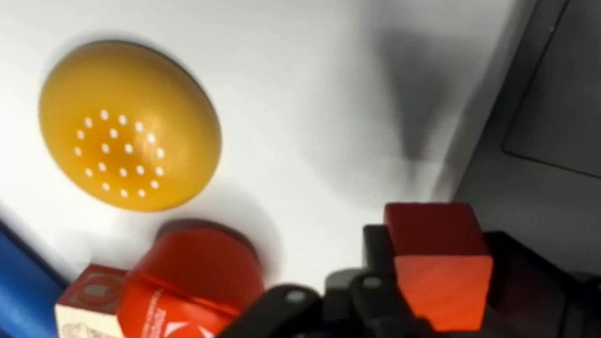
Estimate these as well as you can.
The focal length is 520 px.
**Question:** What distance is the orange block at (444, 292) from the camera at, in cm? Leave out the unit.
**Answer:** 15.0

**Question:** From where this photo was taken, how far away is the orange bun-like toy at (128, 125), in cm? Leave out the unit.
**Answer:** 18.2

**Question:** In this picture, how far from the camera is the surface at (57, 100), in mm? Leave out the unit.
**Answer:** 188

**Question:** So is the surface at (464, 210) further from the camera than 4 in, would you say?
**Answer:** yes

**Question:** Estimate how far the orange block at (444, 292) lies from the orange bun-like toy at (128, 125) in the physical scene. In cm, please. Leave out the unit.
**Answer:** 11.7

